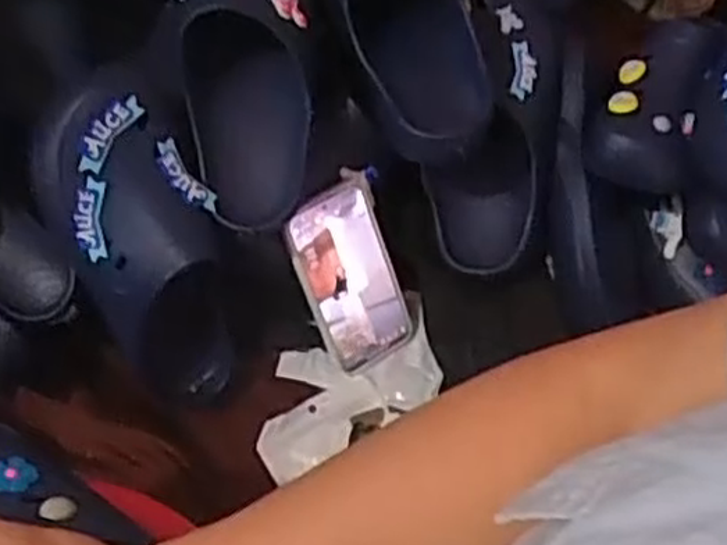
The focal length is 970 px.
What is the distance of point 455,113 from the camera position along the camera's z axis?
0.825m

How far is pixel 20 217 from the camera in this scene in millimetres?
764

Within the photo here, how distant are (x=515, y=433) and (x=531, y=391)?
19 millimetres

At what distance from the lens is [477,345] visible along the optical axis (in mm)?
890

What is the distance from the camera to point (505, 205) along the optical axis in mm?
867

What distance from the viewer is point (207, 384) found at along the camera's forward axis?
839 millimetres

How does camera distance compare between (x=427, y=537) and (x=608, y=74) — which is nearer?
(x=427, y=537)

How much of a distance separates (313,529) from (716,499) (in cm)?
22.9

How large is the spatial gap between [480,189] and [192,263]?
0.909 feet

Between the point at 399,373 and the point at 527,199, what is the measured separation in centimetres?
19.7

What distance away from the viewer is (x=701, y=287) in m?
0.913

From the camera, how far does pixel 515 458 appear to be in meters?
0.403

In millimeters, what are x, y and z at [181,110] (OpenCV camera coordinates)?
(-140, -125, 747)

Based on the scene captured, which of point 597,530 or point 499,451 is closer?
point 597,530

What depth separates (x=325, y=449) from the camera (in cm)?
85.4

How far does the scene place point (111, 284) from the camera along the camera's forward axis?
74.9cm

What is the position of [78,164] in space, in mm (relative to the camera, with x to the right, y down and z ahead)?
(-209, -79, 711)

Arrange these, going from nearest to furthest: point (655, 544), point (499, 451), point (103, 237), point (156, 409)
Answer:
point (655, 544), point (499, 451), point (103, 237), point (156, 409)

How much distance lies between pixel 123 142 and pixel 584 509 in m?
0.528

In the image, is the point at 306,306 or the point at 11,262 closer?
the point at 11,262

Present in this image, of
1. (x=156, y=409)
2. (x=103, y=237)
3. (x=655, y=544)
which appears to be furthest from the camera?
(x=156, y=409)

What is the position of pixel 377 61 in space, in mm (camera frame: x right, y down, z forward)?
(11, -171, 792)

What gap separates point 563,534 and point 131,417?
612mm
